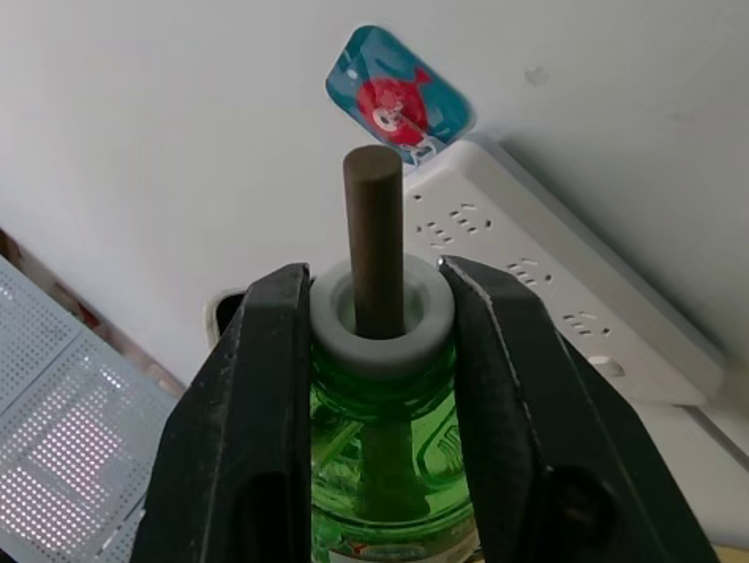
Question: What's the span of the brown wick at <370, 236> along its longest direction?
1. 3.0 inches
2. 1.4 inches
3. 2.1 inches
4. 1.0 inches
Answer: 4

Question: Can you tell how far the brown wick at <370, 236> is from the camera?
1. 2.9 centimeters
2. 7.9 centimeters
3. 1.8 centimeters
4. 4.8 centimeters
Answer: 2

